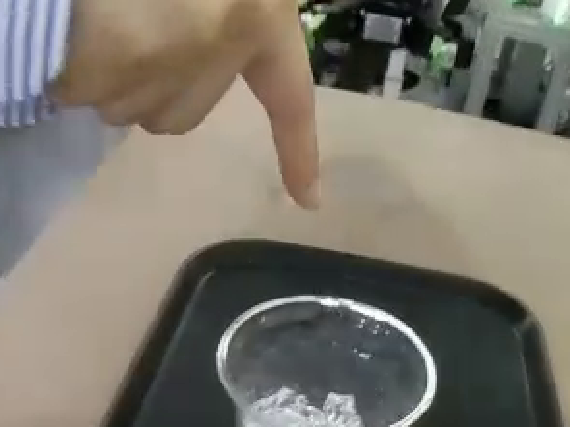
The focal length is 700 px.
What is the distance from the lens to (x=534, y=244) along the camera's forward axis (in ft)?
1.985

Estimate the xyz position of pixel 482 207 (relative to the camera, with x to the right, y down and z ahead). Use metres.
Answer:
(0.189, -0.008, 0.655)

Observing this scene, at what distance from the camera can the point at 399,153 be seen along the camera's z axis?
0.742 metres

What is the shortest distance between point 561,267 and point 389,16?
0.263 meters

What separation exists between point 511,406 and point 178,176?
36.4cm

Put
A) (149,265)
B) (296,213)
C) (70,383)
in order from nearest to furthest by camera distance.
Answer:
(70,383), (149,265), (296,213)

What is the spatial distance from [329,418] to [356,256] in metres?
0.216

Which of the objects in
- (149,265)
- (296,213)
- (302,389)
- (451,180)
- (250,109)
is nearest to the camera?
(302,389)

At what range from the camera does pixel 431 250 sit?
57.6cm

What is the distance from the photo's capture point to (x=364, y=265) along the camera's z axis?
52.5 centimetres

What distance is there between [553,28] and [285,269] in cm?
201.8

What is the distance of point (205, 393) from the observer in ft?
1.344

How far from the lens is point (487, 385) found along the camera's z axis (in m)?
0.438

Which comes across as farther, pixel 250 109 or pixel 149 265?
pixel 250 109

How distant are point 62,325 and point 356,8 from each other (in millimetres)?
340

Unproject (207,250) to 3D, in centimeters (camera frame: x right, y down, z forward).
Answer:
(-5.7, 2.6, 51.2)

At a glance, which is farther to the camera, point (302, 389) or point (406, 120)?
point (406, 120)

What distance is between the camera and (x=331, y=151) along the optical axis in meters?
0.725

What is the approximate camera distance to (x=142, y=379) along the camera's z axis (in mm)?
403

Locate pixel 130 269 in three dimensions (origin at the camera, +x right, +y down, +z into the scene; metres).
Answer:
(-0.115, 0.039, 0.509)

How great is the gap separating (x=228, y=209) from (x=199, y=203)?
26 mm

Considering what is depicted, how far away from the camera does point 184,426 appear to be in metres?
0.384

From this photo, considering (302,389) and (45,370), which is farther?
(45,370)
